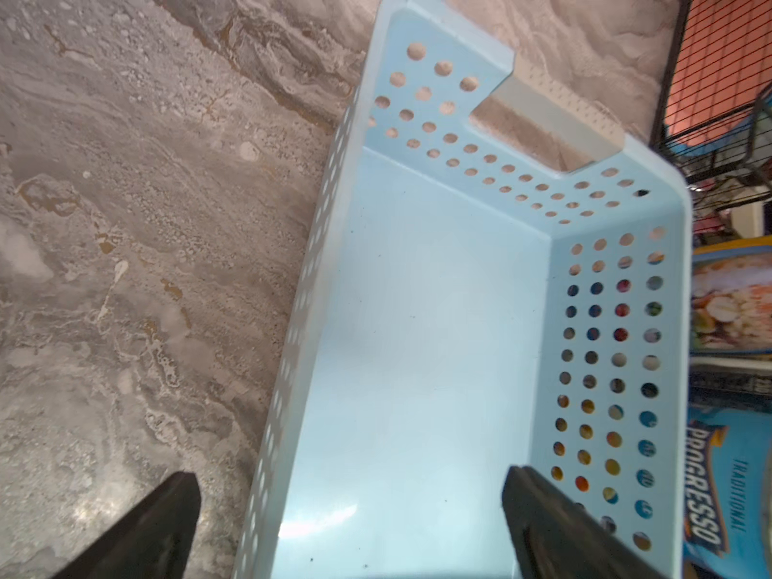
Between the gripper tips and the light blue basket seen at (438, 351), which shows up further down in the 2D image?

the gripper tips

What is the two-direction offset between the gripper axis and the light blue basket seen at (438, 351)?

right: 55mm; down: 37mm

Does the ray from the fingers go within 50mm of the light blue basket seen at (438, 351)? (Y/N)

N

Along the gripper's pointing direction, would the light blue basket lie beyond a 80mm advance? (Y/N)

Y

